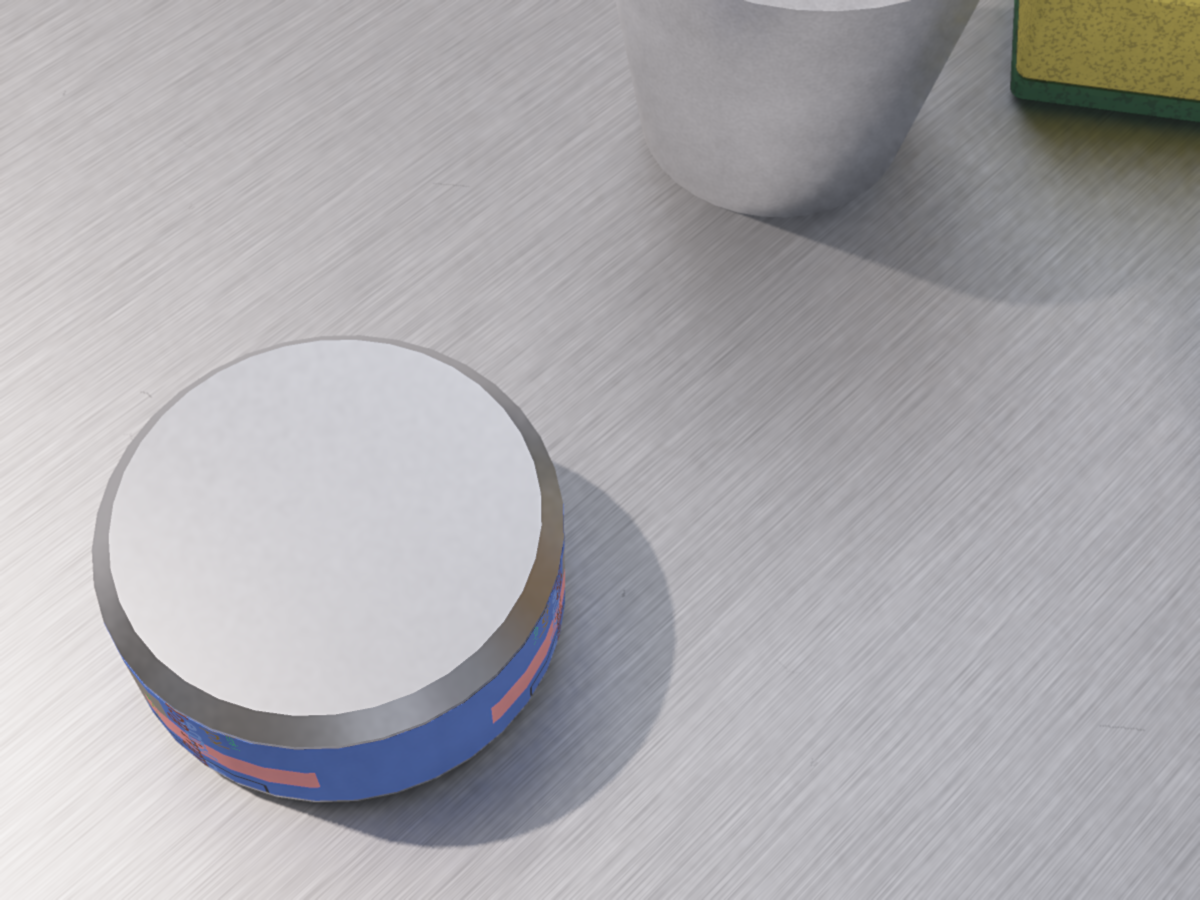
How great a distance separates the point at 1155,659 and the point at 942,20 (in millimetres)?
132

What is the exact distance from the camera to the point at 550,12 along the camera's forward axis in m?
0.407

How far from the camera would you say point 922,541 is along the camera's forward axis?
0.328m

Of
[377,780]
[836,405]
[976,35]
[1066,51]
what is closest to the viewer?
[377,780]

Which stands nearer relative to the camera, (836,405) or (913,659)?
(913,659)

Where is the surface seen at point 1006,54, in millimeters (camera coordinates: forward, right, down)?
(401, 101, -98)

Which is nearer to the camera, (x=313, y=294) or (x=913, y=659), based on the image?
(x=913, y=659)

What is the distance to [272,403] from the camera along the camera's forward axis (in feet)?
0.991

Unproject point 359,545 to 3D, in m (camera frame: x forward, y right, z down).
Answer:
(0.286, -0.043, 0.017)

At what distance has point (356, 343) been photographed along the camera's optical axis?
12.18 inches

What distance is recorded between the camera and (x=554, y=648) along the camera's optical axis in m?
0.309

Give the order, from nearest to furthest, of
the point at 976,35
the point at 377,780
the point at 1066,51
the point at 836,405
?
the point at 377,780 → the point at 836,405 → the point at 1066,51 → the point at 976,35

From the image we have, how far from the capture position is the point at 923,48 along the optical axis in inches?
12.73

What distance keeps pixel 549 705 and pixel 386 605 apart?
0.147 feet

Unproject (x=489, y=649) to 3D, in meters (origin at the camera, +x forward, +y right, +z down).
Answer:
(0.277, -0.019, 0.034)

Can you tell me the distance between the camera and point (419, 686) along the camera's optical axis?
272 mm

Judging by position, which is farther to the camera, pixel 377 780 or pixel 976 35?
pixel 976 35

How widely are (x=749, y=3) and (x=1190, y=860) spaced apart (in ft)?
0.582

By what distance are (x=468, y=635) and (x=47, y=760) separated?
0.288 feet

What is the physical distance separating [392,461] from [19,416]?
0.317 ft

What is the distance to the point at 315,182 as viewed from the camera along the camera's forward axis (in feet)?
1.234

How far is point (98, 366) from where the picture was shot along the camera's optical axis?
34.8 cm

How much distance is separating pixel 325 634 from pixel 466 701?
0.088 ft
